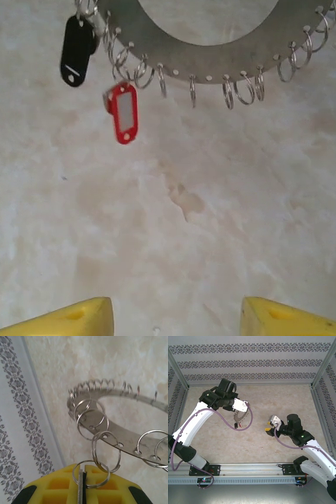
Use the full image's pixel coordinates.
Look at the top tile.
whats the distance to the red tag near 124,113 from the gripper fingers
a) 317 mm
b) 60 mm
c) 182 mm
d) 104 mm
c) 182 mm
whats the distance to the black tag near 76,50 from the gripper fingers
a) 54 mm
b) 102 mm
c) 191 mm
c) 191 mm
